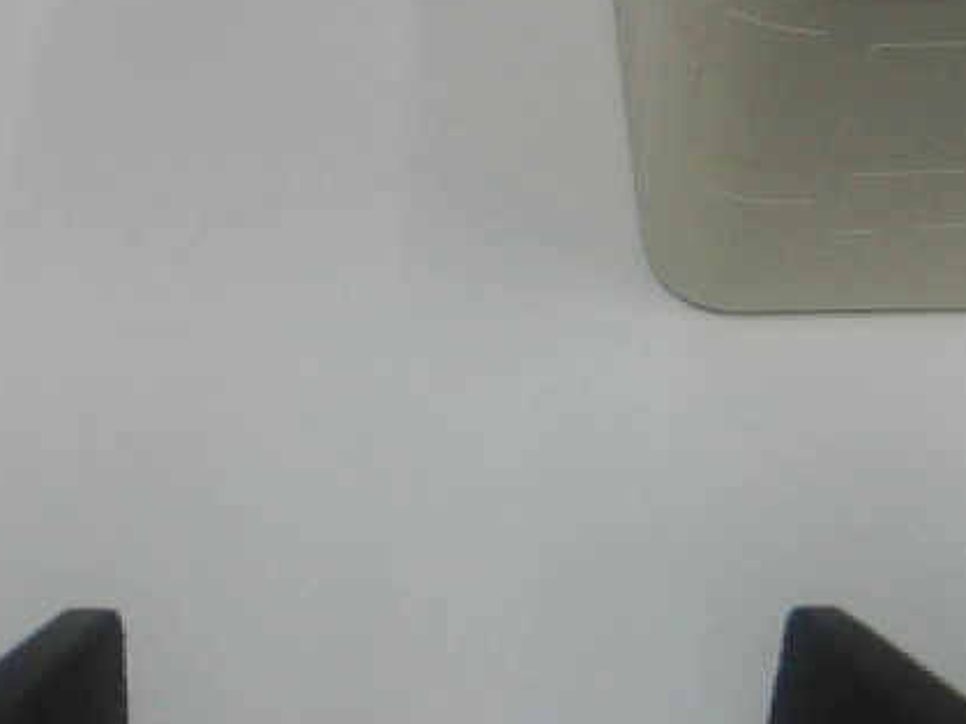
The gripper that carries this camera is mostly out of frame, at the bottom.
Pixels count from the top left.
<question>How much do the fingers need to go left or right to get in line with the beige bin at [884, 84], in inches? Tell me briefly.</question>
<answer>About 4.8 inches right.</answer>
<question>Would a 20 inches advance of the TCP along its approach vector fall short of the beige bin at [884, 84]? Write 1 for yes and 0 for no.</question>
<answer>0</answer>
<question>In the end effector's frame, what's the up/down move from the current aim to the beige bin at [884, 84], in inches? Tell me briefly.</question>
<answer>A correction of 1.5 inches up.</answer>
